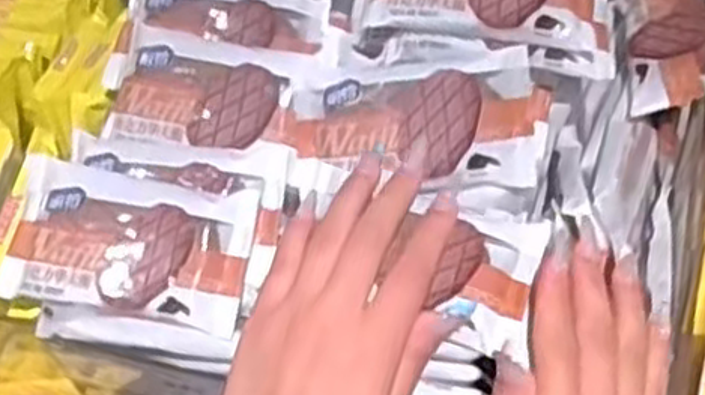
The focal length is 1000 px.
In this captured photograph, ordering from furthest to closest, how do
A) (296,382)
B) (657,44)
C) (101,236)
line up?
1. (657,44)
2. (101,236)
3. (296,382)

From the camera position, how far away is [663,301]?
491 millimetres

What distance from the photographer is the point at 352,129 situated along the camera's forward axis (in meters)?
0.47

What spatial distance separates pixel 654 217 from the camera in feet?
1.72

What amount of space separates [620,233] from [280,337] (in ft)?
0.59

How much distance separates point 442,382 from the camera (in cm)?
45.1

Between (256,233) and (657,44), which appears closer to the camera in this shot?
(256,233)

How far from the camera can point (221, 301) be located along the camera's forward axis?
451mm

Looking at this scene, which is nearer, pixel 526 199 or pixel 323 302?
pixel 323 302

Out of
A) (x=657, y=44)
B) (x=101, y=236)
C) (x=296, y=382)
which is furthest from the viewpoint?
(x=657, y=44)

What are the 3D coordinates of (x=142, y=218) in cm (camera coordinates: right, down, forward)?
(-9.5, 1.0, 45.6)

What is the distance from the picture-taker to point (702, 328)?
0.48m

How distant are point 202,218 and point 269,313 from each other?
2.28 inches

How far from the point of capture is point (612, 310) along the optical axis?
43.3cm

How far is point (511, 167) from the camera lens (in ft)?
1.57

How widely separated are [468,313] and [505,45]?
13.1 cm

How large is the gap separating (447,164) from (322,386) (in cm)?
12.5

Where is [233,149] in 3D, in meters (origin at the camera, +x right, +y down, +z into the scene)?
(-0.056, -0.023, 0.477)

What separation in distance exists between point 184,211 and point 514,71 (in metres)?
0.17

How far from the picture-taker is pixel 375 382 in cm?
41.1

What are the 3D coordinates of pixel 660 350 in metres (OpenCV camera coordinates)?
(0.135, 0.067, 0.439)

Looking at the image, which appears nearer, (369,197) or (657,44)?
(369,197)

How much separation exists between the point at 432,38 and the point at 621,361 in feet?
0.56
